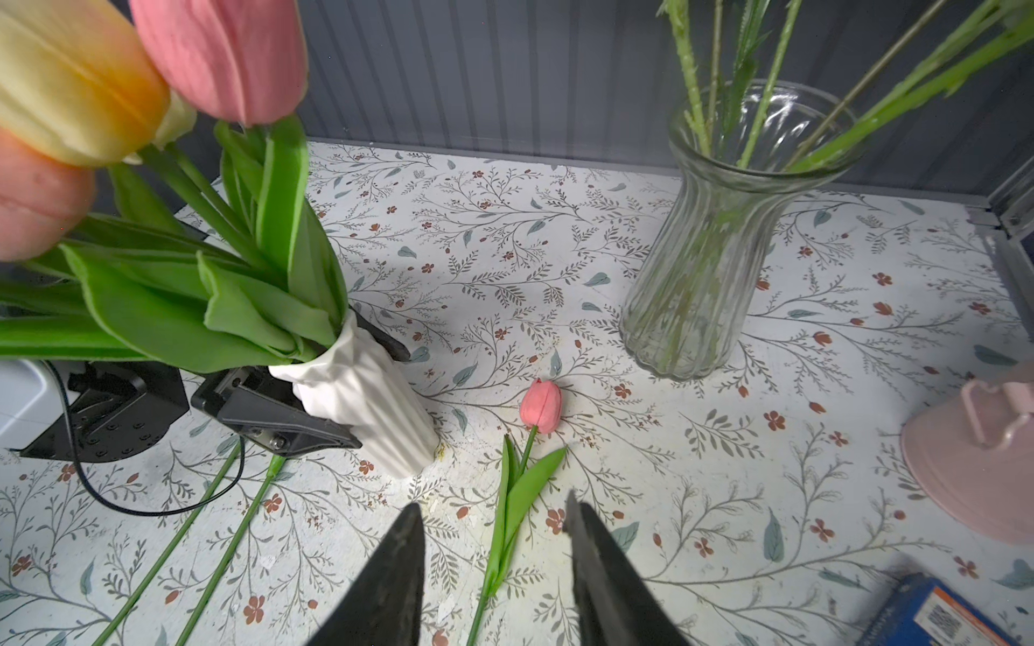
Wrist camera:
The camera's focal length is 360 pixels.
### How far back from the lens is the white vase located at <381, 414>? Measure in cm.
Around 25.7 centimetres.

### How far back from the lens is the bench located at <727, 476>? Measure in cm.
Around 29.7 centimetres.

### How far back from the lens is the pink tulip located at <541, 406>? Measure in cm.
Around 31.8 centimetres.

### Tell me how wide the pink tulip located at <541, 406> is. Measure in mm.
Around 35 millimetres.

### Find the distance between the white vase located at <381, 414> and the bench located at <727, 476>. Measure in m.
Around 0.281 metres.

